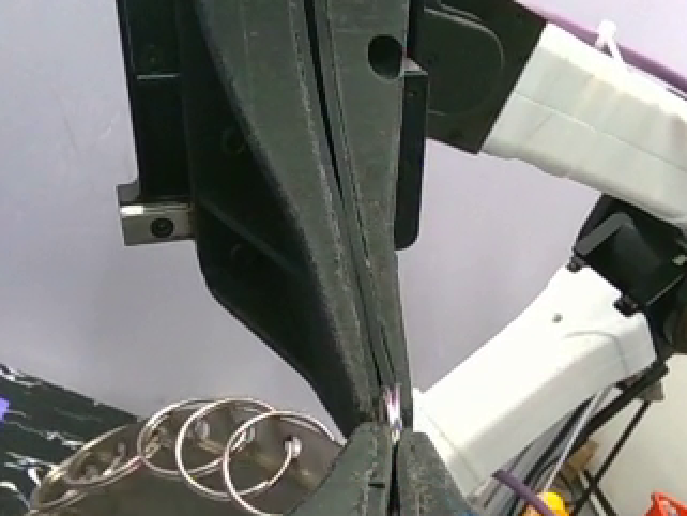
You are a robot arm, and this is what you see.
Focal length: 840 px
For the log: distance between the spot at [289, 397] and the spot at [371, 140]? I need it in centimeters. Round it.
They're about 61 centimeters apart.
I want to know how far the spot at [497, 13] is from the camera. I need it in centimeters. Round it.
I'd say 31 centimeters.
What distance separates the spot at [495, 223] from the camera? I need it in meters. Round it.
Its depth is about 0.73 meters.
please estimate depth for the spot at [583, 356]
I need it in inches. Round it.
About 18 inches.
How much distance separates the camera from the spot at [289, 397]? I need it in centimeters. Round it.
Roughly 77 centimeters.
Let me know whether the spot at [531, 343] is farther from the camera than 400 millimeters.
yes
